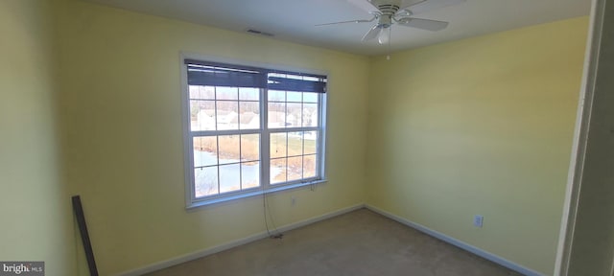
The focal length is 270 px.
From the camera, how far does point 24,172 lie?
4.44 ft

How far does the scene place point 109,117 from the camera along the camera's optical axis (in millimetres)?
2260

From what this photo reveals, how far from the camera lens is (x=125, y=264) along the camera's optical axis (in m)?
2.44

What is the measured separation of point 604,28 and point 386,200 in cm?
383

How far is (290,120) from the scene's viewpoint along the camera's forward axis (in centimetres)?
344

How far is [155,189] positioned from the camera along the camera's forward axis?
2.54m

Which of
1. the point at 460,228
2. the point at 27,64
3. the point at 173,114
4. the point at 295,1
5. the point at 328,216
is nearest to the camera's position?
the point at 27,64

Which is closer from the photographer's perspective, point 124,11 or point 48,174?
point 48,174

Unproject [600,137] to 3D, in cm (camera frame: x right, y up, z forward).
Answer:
(39, 0, 36)

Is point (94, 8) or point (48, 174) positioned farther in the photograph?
point (94, 8)

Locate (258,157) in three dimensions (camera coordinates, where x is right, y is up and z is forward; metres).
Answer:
(-0.58, -0.23, 3.22)

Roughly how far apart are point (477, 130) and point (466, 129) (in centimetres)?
11

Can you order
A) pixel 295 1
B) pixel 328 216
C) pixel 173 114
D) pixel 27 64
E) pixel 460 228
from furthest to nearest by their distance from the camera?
pixel 328 216, pixel 460 228, pixel 173 114, pixel 295 1, pixel 27 64

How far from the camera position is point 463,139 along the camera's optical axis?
3.02 metres

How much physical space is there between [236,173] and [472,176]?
2628 millimetres

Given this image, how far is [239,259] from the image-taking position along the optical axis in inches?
110

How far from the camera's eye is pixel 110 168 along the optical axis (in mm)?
2309

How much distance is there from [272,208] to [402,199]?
1.78 m

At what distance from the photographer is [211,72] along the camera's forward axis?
2688 millimetres

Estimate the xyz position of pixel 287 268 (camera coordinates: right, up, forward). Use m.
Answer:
(-0.19, -1.29, 2.66)

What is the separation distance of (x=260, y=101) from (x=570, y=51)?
2885 mm

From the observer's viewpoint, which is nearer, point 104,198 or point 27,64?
point 27,64

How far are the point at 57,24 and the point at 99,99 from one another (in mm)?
579
